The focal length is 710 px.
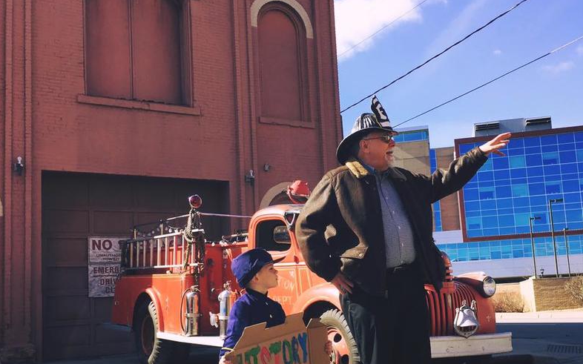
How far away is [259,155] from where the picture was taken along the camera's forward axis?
564 inches

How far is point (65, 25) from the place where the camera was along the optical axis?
12.6 metres

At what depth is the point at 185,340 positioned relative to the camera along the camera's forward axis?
8.84 meters

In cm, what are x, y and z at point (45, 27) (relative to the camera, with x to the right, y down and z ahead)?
(-426, -268, 1235)

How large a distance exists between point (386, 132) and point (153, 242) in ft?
21.4

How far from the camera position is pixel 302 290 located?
7.99 meters

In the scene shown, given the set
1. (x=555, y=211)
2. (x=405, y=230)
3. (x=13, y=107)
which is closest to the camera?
(x=405, y=230)

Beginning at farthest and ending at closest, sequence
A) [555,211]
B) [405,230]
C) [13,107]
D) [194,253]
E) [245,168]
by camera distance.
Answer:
[555,211] → [245,168] → [13,107] → [194,253] → [405,230]

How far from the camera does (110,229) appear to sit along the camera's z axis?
12.9 m

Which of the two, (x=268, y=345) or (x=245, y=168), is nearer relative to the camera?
(x=268, y=345)

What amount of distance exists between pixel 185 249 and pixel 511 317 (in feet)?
57.3

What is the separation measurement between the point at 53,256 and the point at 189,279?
4.20 m

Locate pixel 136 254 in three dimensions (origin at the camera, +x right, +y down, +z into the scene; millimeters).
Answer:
(-2343, 1096, 10745)

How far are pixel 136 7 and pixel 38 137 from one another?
3.41 metres

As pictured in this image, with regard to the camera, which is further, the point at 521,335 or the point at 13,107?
the point at 521,335

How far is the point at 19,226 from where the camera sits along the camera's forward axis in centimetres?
1138

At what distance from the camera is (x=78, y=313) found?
1239 cm

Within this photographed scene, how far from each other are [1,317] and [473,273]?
7398 mm

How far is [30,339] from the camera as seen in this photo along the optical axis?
11.3 metres

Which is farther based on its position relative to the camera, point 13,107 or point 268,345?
point 13,107

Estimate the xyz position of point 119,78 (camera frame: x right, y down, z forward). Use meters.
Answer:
(-3.20, -1.92, 13.21)

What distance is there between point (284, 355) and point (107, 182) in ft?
32.4

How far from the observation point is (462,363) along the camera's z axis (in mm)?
7407
